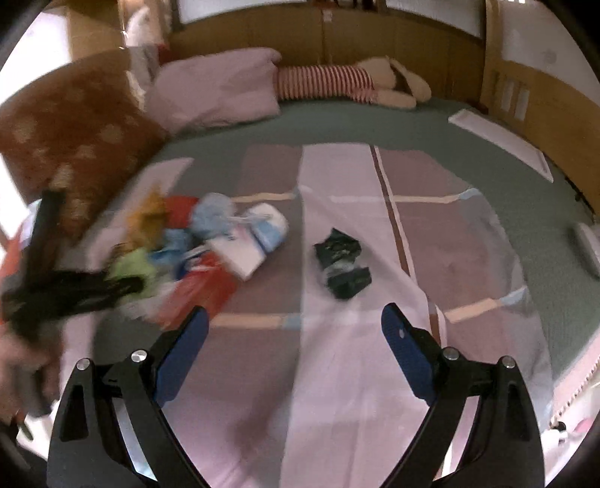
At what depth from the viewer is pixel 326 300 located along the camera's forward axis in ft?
0.795

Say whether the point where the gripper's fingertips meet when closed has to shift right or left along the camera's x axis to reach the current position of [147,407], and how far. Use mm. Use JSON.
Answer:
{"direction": "left", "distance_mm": 44}

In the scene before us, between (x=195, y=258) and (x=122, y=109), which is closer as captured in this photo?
(x=195, y=258)

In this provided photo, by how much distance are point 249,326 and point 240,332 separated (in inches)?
0.48

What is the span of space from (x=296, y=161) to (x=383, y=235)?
239 mm

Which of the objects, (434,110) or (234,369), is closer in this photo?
(234,369)

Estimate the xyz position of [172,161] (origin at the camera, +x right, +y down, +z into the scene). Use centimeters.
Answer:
(-32.1, -21.5, 50.8)

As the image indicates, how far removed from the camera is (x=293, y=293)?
25.2cm

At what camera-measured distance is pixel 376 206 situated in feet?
1.104

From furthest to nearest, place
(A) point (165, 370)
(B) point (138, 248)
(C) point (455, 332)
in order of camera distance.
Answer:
(B) point (138, 248) → (C) point (455, 332) → (A) point (165, 370)

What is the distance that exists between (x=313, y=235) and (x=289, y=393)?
19.7 centimetres

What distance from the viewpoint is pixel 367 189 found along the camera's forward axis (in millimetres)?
367

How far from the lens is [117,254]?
0.307 m

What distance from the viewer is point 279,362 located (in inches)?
7.93

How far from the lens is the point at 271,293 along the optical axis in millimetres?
254

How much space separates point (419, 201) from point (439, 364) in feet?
1.089

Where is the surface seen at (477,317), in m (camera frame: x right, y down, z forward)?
(0.213, 0.086, 0.202)

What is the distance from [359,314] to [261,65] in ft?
2.887

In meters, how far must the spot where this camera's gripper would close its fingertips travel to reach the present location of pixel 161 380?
0.085

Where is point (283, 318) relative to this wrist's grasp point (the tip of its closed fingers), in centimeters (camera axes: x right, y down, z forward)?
(-1.5, 4.0, 10.4)

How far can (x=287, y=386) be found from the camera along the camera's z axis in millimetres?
184

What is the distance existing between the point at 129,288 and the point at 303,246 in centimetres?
21.3

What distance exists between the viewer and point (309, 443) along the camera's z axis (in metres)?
0.145

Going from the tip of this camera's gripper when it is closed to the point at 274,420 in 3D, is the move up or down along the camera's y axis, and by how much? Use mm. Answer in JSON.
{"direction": "down", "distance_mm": 119}

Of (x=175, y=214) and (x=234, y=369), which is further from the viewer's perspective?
(x=175, y=214)

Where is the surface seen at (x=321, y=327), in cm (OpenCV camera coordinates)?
(2.5, 8.3, 22.3)

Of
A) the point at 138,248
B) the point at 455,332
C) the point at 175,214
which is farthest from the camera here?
the point at 175,214
